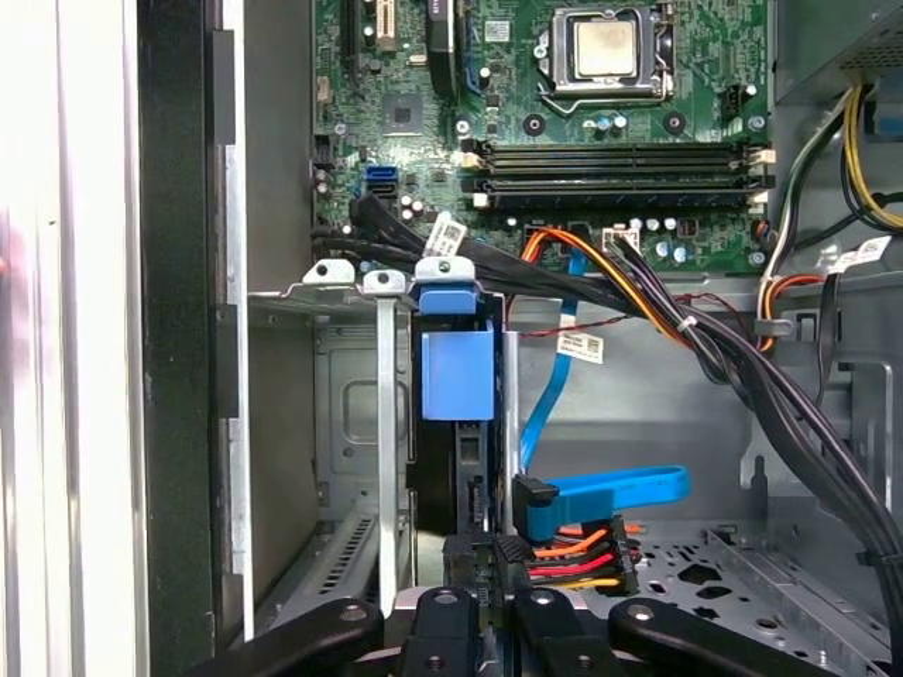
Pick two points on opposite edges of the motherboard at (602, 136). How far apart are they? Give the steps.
Actual size ≈ 24.4 cm
Opposite edges: (315, 136), (769, 136)
Size in the image = 769 - 315 = 454 px
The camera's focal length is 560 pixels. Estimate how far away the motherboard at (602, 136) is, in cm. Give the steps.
Depth = focal length * actual size / size in the image = 560 * 24.4 / 454 = 30.1 cm
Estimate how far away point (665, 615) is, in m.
0.107
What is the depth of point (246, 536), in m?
0.159
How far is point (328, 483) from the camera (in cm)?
32.0
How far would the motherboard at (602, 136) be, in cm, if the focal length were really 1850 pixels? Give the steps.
Depth = focal length * actual size / size in the image = 1850 * 24.4 / 454 = 99.4 cm
